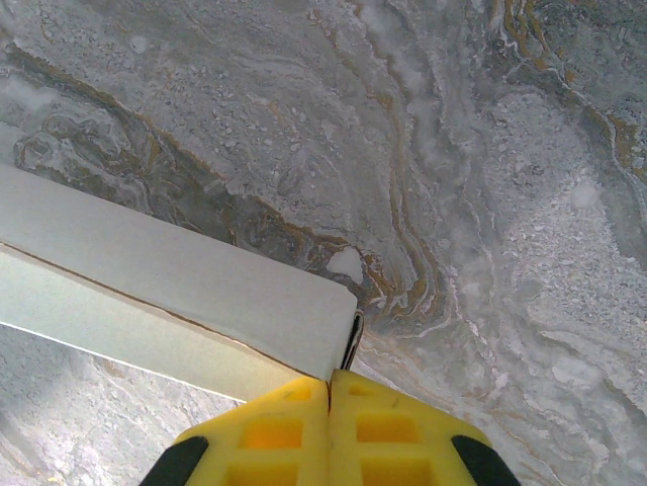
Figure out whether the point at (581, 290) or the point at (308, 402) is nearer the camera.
the point at (308, 402)
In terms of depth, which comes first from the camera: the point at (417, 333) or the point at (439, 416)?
the point at (439, 416)
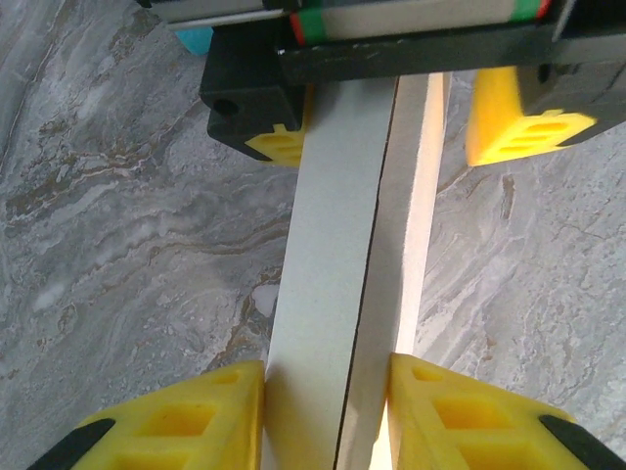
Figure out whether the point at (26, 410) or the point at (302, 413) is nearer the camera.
the point at (302, 413)
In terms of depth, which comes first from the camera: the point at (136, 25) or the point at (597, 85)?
the point at (597, 85)
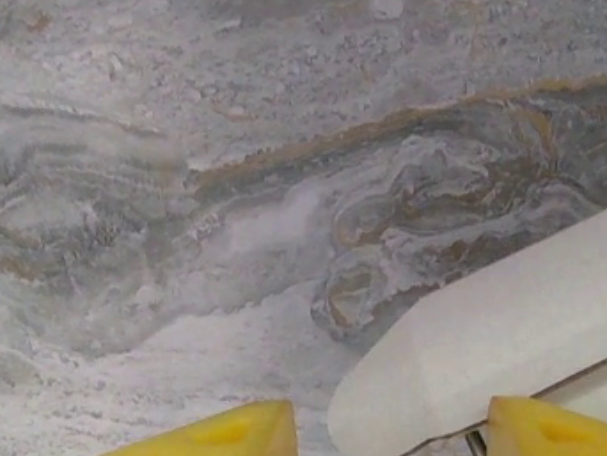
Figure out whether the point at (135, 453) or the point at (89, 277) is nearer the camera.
the point at (135, 453)
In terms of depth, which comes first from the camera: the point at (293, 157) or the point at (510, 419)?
the point at (510, 419)
